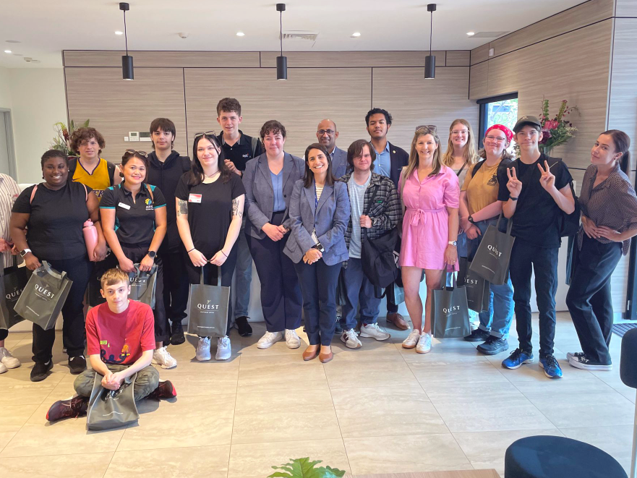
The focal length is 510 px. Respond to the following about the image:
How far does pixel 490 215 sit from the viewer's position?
3.63m

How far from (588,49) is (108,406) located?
481 cm

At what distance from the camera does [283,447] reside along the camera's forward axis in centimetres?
265

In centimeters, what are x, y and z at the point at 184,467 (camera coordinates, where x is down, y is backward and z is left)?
(110, -247, 65)

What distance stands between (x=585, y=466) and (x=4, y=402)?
3.17 metres

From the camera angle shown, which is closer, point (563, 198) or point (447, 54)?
point (563, 198)

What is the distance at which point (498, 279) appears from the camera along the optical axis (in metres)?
3.53

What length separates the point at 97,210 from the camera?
11.5 feet

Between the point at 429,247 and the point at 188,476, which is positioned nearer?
the point at 188,476

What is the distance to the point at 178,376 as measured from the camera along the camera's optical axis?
3471 mm

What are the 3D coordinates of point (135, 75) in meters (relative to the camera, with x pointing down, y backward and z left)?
(-2.32, -7.11, 2.60)

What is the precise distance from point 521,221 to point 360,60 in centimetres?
482

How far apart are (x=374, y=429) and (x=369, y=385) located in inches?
20.9

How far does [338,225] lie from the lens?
3.54 m

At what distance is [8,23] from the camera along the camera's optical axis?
17.1 feet

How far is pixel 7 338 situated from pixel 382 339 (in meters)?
3.09

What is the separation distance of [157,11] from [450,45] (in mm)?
4198

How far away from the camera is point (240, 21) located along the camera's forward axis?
5379 mm

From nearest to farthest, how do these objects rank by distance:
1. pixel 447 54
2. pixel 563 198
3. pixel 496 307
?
pixel 563 198 < pixel 496 307 < pixel 447 54

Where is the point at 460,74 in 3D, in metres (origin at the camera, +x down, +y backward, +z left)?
(-2.48, -7.65, -2.14)

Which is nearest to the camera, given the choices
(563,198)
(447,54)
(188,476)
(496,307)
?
(188,476)

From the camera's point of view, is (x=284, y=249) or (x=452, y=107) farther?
(x=452, y=107)

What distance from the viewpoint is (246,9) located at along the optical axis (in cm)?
487
